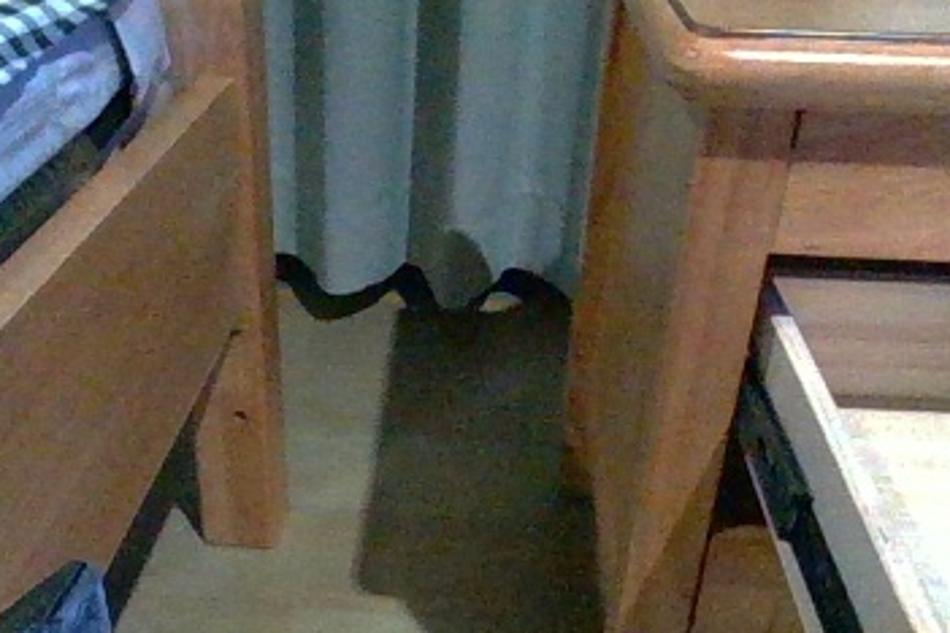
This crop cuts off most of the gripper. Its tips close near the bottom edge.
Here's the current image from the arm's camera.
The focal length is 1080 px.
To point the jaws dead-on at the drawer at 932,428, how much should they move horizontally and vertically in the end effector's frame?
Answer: 0.191 m to the right; 0.162 m down
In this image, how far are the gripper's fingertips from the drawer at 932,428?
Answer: 0.381 m
